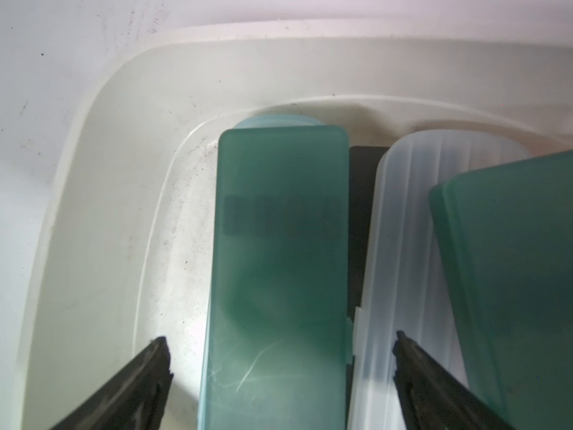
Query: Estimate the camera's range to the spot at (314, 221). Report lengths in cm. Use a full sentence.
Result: The spot at (314, 221) appears at a camera distance of 11.8 centimetres.
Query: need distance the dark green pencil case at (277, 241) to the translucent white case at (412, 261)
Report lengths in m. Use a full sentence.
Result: A straight line from the dark green pencil case at (277, 241) to the translucent white case at (412, 261) would be 0.074 metres long.
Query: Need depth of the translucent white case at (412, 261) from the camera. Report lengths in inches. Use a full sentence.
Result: Along the camera's viewing axis, the translucent white case at (412, 261) is 5.2 inches out.
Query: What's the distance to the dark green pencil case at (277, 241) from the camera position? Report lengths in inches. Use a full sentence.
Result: The range from the camera to the dark green pencil case at (277, 241) is 4.7 inches.
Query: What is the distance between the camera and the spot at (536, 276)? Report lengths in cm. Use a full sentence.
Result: The spot at (536, 276) lies at roughly 10.2 centimetres from the camera.
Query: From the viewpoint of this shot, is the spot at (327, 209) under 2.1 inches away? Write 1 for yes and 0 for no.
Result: 0
